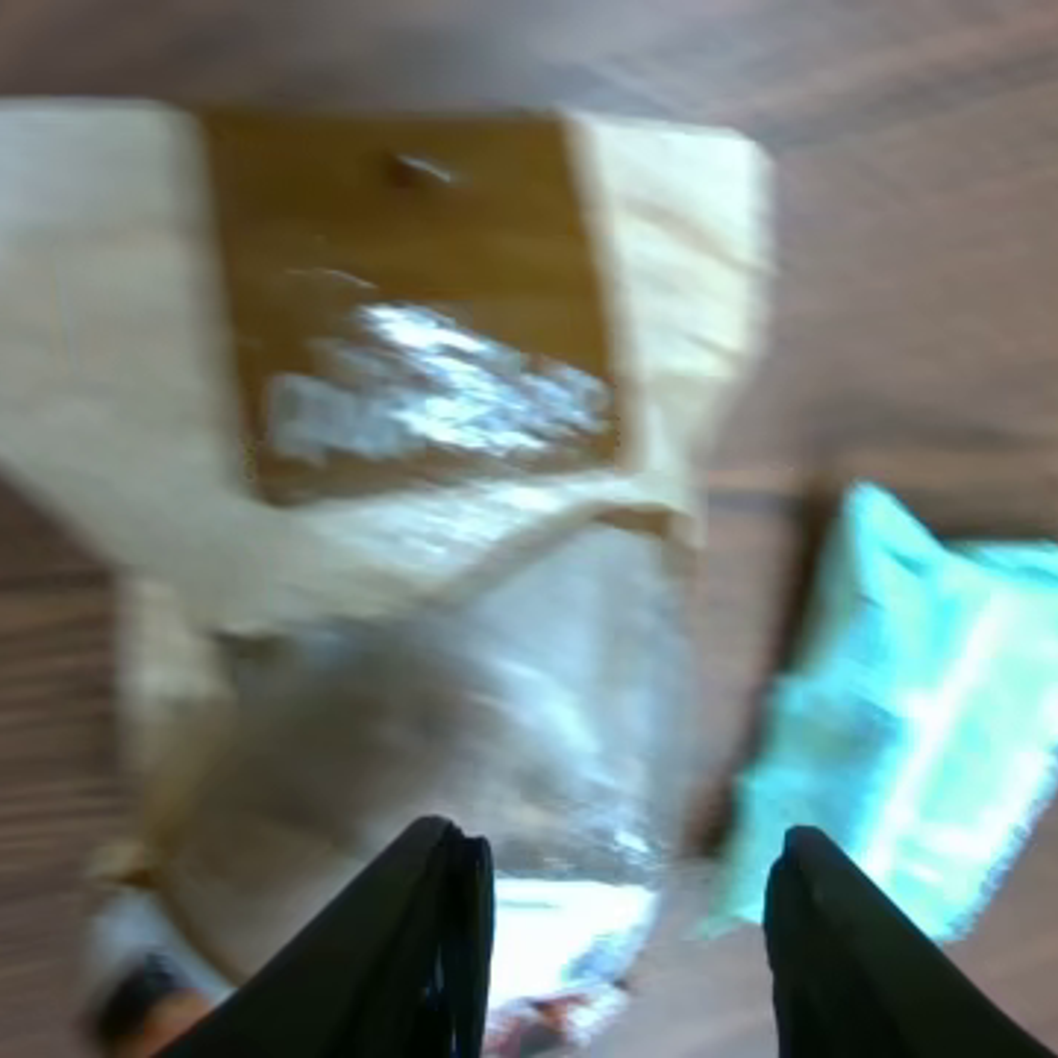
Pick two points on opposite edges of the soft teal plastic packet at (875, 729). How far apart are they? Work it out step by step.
Physical size ≈ 7.0 cm
Endpoints: (775, 691), (1050, 795)
Size in the image = √((1050 - 775)² + (795 - 691)²) = 294 px
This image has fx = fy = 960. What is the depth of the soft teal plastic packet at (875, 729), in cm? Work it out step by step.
Distance = focal length · physical size / size in the image = 960 · 7.0 / 294 = 22.9 cm
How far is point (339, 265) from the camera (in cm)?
18.3
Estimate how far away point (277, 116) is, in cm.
18.3
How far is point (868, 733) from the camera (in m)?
0.22
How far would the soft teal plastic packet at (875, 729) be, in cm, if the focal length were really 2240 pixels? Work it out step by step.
Distance = focal length · physical size / size in the image = 2240 · 7.0 / 294 = 53.3 cm
